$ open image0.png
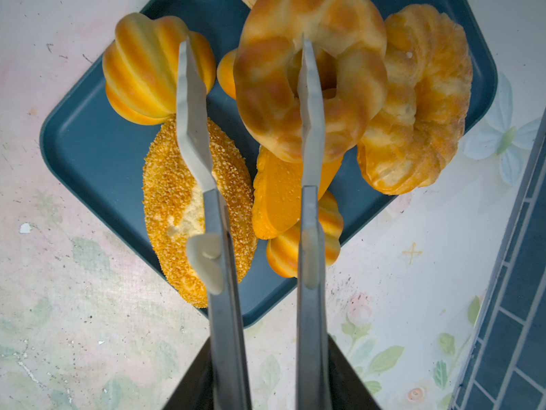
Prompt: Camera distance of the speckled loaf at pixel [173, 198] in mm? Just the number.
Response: 177

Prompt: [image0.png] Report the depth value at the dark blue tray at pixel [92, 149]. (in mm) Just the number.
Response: 215

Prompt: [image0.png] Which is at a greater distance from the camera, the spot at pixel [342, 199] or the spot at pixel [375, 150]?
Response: spot at pixel [342, 199]

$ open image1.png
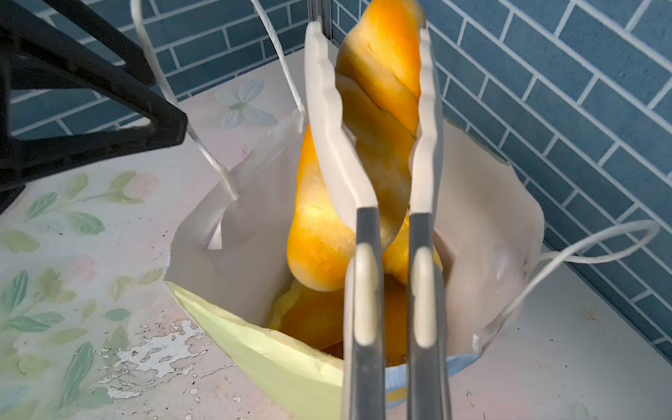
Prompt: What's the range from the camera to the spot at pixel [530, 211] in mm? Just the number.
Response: 219

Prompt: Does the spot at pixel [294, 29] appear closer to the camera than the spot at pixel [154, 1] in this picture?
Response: no

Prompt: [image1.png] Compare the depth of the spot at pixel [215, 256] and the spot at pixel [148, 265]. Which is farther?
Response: spot at pixel [148, 265]

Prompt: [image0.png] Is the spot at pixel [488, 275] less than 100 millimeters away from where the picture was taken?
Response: no

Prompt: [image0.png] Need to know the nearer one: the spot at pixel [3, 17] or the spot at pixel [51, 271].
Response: spot at pixel [3, 17]

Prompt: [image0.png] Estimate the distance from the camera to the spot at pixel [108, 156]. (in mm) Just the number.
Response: 218

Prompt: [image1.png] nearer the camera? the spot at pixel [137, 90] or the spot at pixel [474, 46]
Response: spot at pixel [137, 90]

